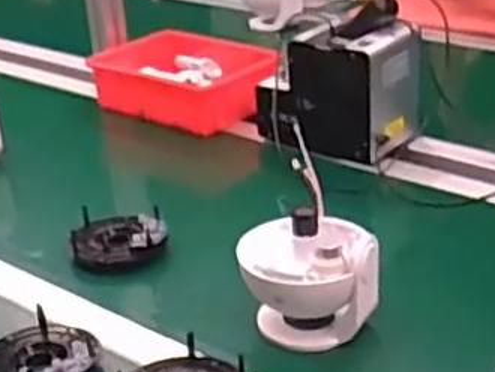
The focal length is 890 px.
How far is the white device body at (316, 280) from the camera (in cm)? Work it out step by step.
Endpoints: (305, 207), (305, 352)
Physical size ≈ 12.7 cm
Size in pixels = 352 - 207 = 145 px
Distance from the camera = focal length × physical size / size in pixels = 890 × 12.7 / 145 = 78.0 cm
